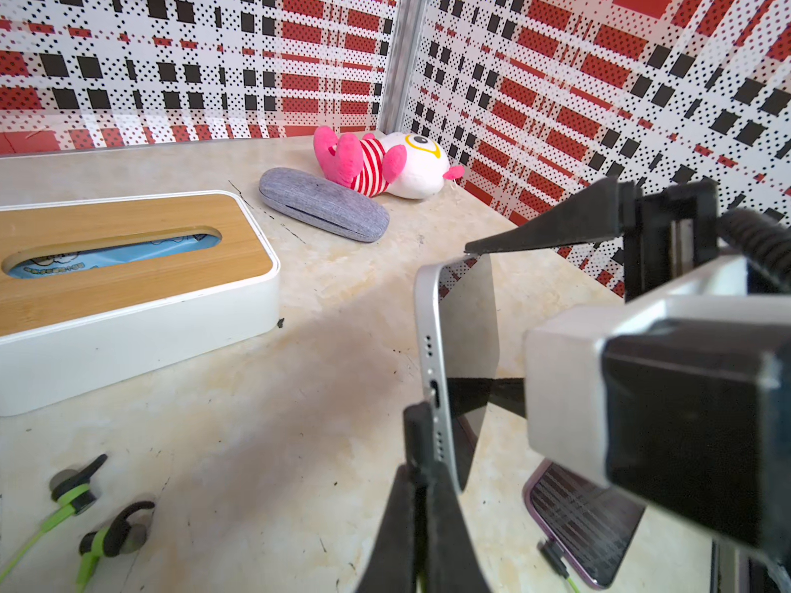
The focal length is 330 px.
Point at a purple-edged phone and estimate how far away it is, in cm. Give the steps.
Location: (588, 515)
Opposite edges: (524, 499), (627, 549)
Span in the image = sqrt((627 - 524)^2 + (549 - 499)^2) = 114 px
Real span: about 8.2 cm
Distance from the camera = focal length * real span / span in the image = 330 * 8.2 / 114 = 23.7 cm
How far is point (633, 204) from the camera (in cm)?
13.6
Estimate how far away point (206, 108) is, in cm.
49.9
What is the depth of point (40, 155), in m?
0.389
